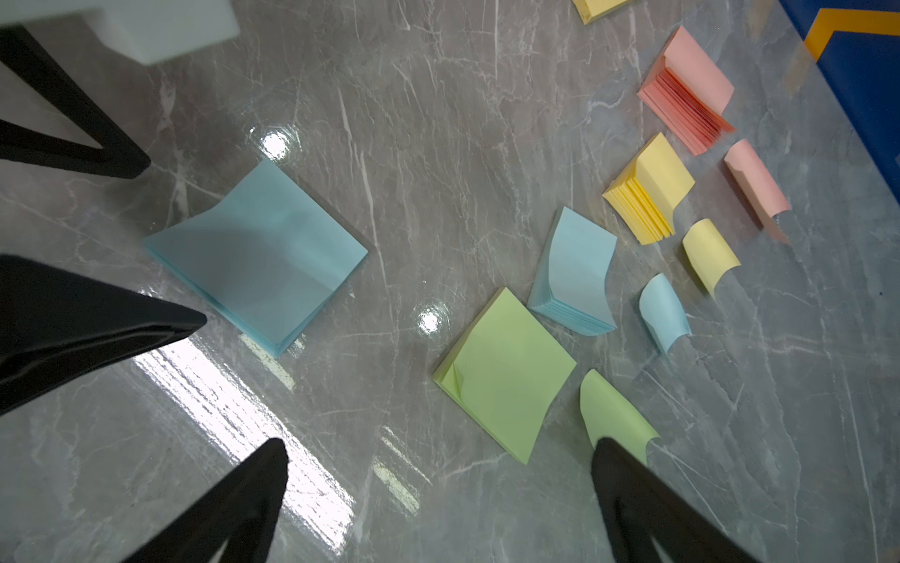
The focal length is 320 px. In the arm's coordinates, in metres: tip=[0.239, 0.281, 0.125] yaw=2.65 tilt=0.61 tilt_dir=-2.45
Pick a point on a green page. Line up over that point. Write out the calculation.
Green page: pixel (614, 419)
Spot straight below the gripper: (397, 375)
Error right in the picture ≈ 0.165 m
Error up in the picture ≈ -0.037 m
Picture right, in the arm's axes = (cos(yaw), sin(yaw)) = (cos(2.65), sin(2.65)) = (-0.882, 0.472)
Picture up, in the arm's axes = (-sin(yaw), cos(yaw)) = (-0.472, -0.882)
Move = error right × picture right + error up × picture up = 0.165 × (-0.882, 0.472) + (-0.037) × (-0.472, -0.882) = (-0.128, 0.111) m
Target = tip + move = (0.239, 0.281) + (-0.128, 0.111) = (0.111, 0.392) m
Length of the move = √((-0.128)² + 0.111²) = 0.169 m
Lined up already (within 0.02 m)? 0.169 ≥ 0.02, so no
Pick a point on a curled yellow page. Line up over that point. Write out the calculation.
Curled yellow page: pixel (710, 254)
Spot straight below the gripper: (397, 375)
Error right in the picture ≈ 0.273 m
Error up in the picture ≈ 0.085 m
Picture right, in the arm's axes = (cos(yaw), sin(yaw)) = (cos(2.65), sin(2.65)) = (-0.882, 0.472)
Picture up, in the arm's axes = (-sin(yaw), cos(yaw)) = (-0.472, -0.882)
Move = error right × picture right + error up × picture up = 0.273 × (-0.882, 0.472) + 0.085 × (-0.472, -0.882) = (-0.281, 0.054) m
Target = tip + move = (0.239, 0.281) + (-0.281, 0.054) = (-0.042, 0.335) m
Length of the move = √((-0.281)² + 0.054²) = 0.286 m
Lined up already (within 0.02 m)? 0.286 ≥ 0.02, so no
